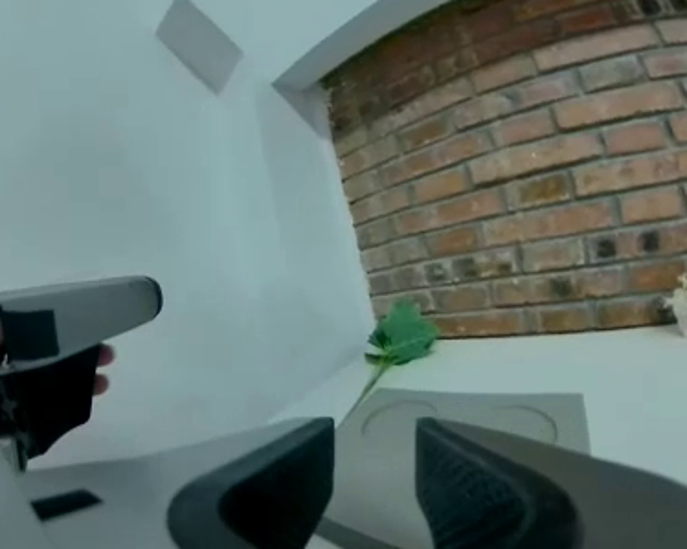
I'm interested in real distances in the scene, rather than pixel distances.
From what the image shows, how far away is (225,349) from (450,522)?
56.4cm

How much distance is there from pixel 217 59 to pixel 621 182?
85.3 cm

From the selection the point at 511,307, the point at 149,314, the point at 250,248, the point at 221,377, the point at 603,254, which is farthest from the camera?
the point at 250,248

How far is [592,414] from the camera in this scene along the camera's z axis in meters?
0.212

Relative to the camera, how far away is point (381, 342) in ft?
1.689

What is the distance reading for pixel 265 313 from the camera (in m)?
0.604

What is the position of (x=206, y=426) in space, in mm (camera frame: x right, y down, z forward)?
(-276, 297, 484)

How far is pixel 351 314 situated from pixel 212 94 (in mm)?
652

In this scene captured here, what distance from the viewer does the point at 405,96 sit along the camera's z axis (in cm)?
52.3

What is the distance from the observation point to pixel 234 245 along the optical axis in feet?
1.994

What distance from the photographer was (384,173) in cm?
59.0

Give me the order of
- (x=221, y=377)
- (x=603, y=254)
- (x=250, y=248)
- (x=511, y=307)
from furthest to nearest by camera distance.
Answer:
(x=250, y=248)
(x=221, y=377)
(x=511, y=307)
(x=603, y=254)

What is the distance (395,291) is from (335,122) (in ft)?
1.468

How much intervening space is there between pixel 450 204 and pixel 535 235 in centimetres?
17.0

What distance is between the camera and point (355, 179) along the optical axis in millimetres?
643

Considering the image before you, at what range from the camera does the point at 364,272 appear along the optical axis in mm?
675

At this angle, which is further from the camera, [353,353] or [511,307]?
[353,353]

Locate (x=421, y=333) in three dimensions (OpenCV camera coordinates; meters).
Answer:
(0.142, 0.108, 0.486)

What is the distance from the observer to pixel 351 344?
625 mm

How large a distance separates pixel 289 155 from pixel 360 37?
289 millimetres

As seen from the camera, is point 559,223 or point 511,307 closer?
point 559,223

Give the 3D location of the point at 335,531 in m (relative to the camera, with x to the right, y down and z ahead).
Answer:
(-0.011, 0.191, 0.162)

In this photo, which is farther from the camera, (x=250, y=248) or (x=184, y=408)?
(x=250, y=248)
